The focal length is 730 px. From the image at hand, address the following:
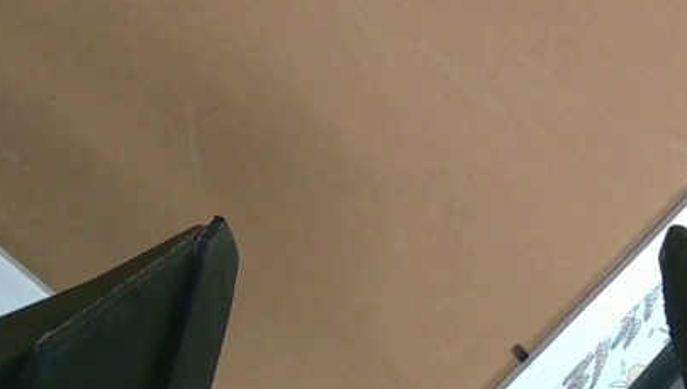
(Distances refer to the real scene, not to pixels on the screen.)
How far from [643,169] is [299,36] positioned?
0.151 meters

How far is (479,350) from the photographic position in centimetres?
29.2

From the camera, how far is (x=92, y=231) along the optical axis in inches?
9.98

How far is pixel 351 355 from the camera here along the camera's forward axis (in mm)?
282

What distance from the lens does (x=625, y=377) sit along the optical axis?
336mm

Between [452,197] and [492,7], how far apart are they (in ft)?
0.238

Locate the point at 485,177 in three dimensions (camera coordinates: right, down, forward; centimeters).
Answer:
(5.5, -0.7, 27.5)

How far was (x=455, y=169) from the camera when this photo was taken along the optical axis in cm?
27.2

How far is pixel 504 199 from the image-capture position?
279 millimetres

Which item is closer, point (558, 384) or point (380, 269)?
point (380, 269)

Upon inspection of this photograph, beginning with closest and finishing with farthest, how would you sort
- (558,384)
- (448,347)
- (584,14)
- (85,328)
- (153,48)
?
(85,328) < (153,48) < (584,14) < (448,347) < (558,384)

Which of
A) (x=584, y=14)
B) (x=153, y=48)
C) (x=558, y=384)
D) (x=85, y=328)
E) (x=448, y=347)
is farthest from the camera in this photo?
(x=558, y=384)

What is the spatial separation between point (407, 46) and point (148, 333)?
16.9 cm

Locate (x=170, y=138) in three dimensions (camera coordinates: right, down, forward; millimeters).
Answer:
(-56, -19, 251)

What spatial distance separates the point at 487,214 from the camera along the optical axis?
279mm

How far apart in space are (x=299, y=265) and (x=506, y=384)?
0.100m

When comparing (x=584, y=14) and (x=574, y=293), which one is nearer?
(x=584, y=14)

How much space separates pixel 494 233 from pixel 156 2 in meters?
0.147

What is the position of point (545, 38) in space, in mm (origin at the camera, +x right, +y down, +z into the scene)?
(77, -59, 267)

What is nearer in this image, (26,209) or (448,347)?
(26,209)

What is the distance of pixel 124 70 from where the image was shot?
0.798ft

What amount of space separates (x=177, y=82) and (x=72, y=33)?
3.4 cm

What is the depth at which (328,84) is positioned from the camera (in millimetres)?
256
